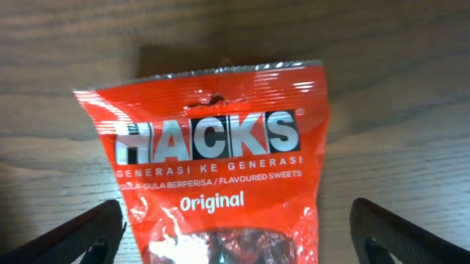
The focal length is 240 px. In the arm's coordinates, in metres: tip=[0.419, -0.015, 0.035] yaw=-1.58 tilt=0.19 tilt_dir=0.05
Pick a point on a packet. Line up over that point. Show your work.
Packet: at (213, 133)
Where the gripper would land: (233, 196)
Offset right in the picture ≈ -0.010 m
Offset up in the picture ≈ 0.028 m
Picture right, in the arm's axes = (cos(yaw), sin(yaw)) = (cos(-1.58), sin(-1.58)) = (-0.009, -1.000)
Picture up, in the arm's axes = (-sin(yaw), cos(yaw)) = (1.000, -0.009)
Move = offset right * picture right + offset up * picture up = -0.010 * (-0.009, -1.000) + 0.028 * (1.000, -0.009) = (0.028, 0.010) m
Goal = tip + move = (0.419, -0.015) + (0.028, 0.010) = (0.447, -0.005) m
Distance to move = sqrt(0.028^2 + 0.010^2) = 0.030 m
Lined up before the move (within 0.02 m)? 0.030 >= 0.02, so no
